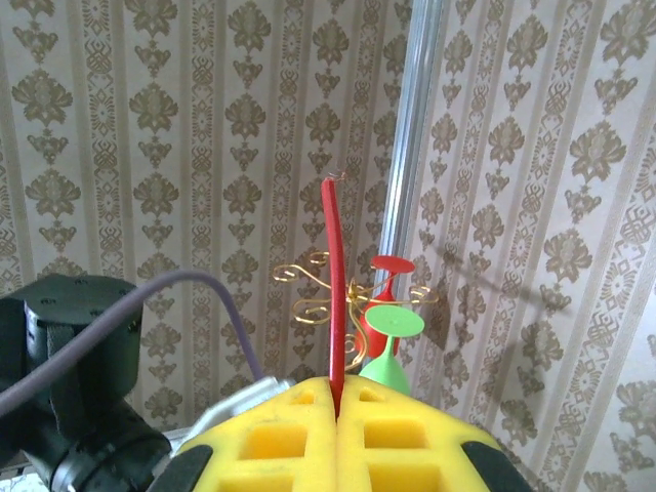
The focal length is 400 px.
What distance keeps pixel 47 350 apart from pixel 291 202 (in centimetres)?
57.3

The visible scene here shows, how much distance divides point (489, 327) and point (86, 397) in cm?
59.1

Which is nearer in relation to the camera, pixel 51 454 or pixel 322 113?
pixel 51 454

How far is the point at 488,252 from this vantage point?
649 mm

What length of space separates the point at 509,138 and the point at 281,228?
0.42m

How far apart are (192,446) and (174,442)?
817 mm

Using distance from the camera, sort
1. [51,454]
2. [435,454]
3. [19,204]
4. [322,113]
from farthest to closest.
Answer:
[322,113] > [19,204] > [51,454] > [435,454]

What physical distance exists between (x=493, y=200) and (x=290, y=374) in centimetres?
55.1

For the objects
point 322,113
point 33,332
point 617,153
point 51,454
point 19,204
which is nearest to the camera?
point 33,332

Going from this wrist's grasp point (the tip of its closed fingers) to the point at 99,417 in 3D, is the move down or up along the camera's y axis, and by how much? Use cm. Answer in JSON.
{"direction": "down", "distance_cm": 6.0}

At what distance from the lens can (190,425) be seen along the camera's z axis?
80.8cm

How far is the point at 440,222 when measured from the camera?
0.75m

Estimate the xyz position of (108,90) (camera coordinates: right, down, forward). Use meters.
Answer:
(-0.323, -0.224, 0.573)

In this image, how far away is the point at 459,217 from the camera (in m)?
0.70

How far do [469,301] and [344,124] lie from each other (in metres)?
0.39

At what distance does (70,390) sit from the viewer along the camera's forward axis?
20.2 cm

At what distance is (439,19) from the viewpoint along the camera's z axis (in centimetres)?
71.0

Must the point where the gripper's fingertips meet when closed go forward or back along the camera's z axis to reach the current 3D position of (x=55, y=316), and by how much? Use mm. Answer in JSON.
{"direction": "forward", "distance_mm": 106}

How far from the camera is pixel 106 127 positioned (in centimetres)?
58.8

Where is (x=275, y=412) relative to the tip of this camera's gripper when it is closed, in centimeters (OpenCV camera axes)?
(-1.1, -0.5, -2.0)

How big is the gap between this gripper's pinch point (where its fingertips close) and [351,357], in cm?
86.0

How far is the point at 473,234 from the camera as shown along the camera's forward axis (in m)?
0.68

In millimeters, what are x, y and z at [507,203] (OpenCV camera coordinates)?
(270, -64, 608)

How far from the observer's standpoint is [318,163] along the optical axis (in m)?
0.75

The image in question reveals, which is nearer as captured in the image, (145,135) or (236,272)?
(145,135)

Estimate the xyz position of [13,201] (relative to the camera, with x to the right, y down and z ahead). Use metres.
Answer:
(-0.456, -0.064, 0.568)

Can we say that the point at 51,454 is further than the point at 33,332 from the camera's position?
Yes
